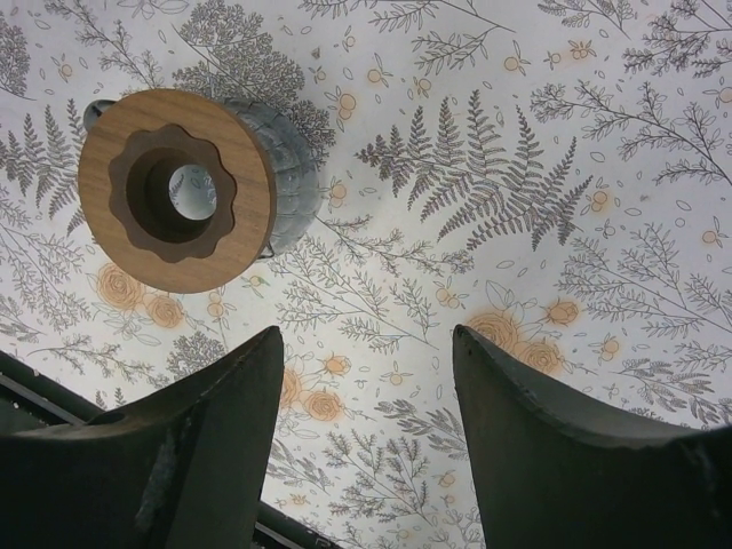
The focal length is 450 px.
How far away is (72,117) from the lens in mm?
323

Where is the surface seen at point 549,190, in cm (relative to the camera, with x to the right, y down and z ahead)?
(12.2, -6.0, 30.3)

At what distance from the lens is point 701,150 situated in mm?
287

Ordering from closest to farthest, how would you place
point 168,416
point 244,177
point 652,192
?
point 168,416, point 244,177, point 652,192

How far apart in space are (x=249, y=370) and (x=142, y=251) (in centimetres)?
15.3

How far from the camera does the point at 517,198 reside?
30.6cm

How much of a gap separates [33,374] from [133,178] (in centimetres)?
27.6

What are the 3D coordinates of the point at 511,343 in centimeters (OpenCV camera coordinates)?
(10.5, 4.8, 33.3)

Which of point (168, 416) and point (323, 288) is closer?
point (168, 416)

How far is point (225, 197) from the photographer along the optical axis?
215 mm

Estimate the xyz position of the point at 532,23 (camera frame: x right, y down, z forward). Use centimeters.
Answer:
(10.2, -16.1, 27.8)

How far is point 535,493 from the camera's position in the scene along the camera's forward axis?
75 mm

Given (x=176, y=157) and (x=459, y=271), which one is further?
(x=459, y=271)

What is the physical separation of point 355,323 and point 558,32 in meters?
0.237

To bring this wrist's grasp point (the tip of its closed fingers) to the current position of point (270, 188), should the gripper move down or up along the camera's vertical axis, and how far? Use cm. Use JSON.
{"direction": "up", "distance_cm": 6.3}

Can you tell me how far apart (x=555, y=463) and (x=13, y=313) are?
44.7 cm

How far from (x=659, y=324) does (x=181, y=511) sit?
343mm

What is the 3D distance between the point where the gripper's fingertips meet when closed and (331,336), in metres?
0.201

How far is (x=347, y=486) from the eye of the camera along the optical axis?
38.1 centimetres

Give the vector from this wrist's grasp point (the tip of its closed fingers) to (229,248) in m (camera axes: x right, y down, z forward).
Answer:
(-0.069, -0.035, 0.074)

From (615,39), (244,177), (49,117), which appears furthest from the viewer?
(49,117)

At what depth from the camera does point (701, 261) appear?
304 millimetres

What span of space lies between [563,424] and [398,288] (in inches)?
10.39

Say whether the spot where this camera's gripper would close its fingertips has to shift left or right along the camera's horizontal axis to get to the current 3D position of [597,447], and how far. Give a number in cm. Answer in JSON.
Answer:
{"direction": "right", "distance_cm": 2.9}

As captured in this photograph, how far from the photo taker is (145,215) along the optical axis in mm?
229

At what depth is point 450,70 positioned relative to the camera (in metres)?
0.290

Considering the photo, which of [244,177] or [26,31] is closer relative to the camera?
[244,177]
